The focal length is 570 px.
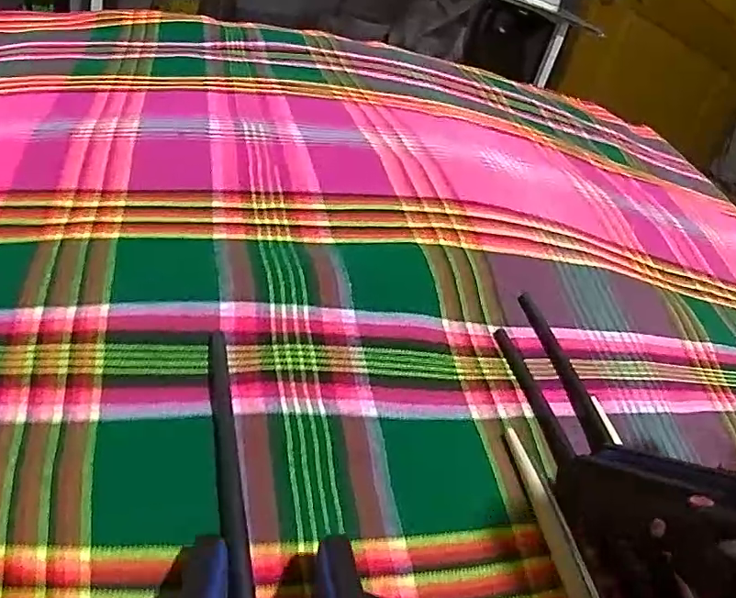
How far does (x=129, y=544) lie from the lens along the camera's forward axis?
0.356ft

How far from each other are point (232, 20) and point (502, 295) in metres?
1.304

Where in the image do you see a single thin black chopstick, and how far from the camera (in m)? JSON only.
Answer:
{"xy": [227, 457], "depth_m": 0.133}

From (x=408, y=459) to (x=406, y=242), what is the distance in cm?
9.6

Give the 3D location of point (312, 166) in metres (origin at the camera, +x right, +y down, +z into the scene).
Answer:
(-0.023, -0.059, 0.244)

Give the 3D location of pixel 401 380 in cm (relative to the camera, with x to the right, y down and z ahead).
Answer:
(1.0, 2.4, 17.0)

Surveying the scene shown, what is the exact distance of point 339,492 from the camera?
136 millimetres

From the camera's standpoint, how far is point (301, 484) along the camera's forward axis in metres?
0.134

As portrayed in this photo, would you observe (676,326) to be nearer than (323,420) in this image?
No

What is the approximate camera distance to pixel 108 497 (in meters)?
0.115

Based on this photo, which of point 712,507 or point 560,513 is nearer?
point 712,507

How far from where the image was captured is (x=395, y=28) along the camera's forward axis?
140.2cm

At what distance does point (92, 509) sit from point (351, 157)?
0.635 ft

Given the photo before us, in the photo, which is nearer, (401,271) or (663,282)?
(401,271)

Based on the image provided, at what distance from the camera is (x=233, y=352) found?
15.7 centimetres

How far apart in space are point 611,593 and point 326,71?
1.120 ft

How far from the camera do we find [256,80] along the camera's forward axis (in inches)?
12.65

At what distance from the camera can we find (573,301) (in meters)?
0.231
